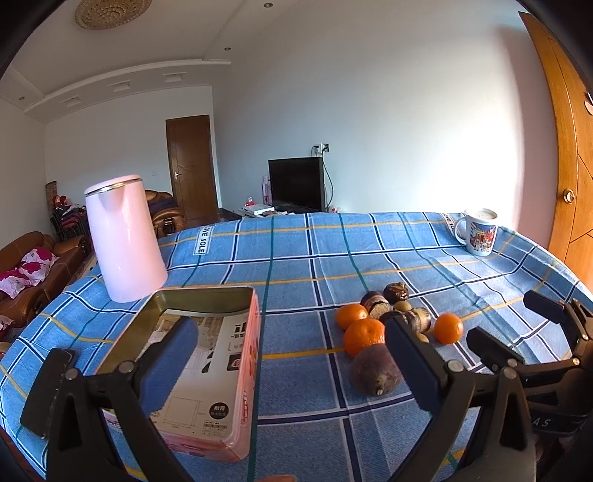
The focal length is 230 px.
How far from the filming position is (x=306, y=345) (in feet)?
0.790

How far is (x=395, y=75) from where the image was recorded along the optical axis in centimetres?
98.2

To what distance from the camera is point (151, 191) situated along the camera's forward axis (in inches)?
127.42

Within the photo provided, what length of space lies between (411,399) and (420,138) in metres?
1.390

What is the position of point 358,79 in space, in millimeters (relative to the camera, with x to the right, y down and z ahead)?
(489, -1234, 1206)

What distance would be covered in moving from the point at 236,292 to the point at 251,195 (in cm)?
301.2

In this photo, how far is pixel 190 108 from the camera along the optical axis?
3.391 m

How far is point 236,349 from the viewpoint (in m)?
0.237

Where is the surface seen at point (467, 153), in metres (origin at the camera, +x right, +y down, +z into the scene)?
(0.963, -0.545, 0.857)

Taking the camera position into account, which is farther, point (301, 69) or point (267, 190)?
point (267, 190)

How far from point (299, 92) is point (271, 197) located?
1128 mm

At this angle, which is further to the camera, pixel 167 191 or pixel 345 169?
pixel 167 191

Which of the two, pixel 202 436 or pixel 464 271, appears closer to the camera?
pixel 202 436

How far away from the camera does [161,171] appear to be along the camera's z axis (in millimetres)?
3500

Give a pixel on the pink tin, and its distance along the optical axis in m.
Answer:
(200, 370), 0.207 m

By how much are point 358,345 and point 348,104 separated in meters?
1.712

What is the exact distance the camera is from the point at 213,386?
189 millimetres

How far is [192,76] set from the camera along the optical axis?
279.6 centimetres
